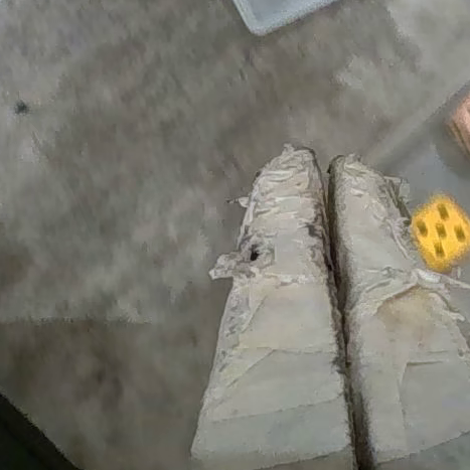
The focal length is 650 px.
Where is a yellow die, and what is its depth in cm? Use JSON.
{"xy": [441, 222], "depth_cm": 52.8}
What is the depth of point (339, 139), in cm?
59.1
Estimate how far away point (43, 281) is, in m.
0.60
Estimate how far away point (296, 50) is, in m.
0.60
